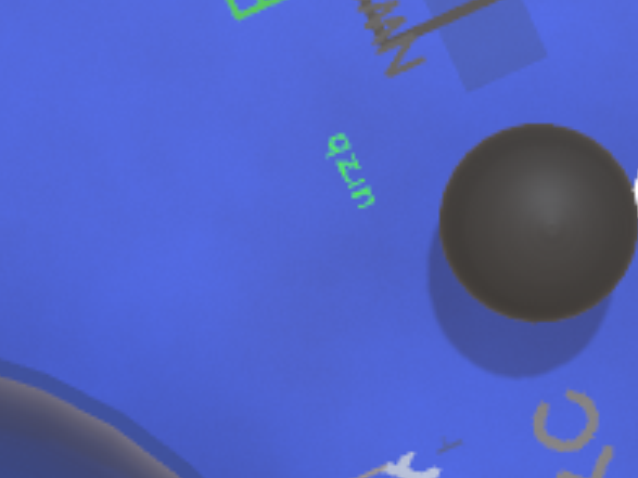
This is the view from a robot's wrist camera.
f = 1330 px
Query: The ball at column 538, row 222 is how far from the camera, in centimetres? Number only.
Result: 24.4
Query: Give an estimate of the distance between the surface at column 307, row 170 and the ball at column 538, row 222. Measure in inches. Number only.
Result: 2.4
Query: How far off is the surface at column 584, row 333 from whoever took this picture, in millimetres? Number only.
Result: 285
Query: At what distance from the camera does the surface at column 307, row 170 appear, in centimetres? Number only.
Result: 28.4
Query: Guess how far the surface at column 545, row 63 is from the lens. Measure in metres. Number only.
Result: 0.280
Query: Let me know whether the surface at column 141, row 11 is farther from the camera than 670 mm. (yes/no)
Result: No.
